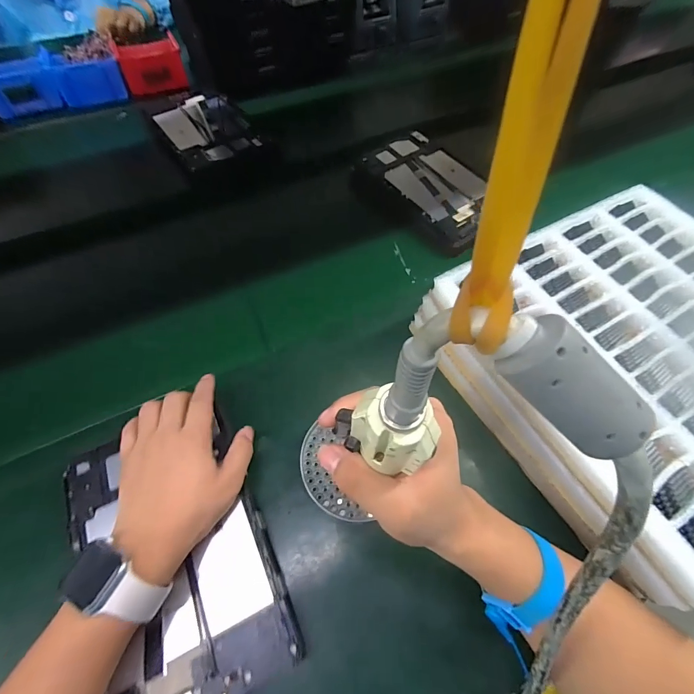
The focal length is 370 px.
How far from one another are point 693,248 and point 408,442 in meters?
0.474

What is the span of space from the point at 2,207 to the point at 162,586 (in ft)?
3.053

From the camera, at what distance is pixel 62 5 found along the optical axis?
2.929ft

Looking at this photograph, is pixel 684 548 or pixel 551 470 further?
pixel 551 470

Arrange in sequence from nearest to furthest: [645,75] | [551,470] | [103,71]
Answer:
[551,470] → [103,71] → [645,75]

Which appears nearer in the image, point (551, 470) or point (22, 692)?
point (22, 692)

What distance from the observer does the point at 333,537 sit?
0.348 metres

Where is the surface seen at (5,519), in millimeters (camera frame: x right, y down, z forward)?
(-366, 186, 396)

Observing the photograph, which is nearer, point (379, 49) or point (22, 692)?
point (22, 692)

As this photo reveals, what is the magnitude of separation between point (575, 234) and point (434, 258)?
0.562ft

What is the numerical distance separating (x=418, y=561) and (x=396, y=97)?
997mm

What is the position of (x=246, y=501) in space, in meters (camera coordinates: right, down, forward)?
(-0.094, 0.144, 0.343)

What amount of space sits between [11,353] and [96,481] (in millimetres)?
563

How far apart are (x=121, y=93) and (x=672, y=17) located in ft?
4.996

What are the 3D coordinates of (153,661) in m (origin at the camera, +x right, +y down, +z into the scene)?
(-0.148, 0.240, 0.281)

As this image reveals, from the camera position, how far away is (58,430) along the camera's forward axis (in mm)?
437

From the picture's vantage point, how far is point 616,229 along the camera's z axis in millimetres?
437

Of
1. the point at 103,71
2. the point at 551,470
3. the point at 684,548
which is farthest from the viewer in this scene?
the point at 103,71

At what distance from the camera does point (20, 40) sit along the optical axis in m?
0.892

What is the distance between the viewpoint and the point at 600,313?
38.0cm

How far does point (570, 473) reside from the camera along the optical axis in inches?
12.79

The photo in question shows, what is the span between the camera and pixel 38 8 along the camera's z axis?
877 mm

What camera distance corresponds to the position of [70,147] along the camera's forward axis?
26.35 inches
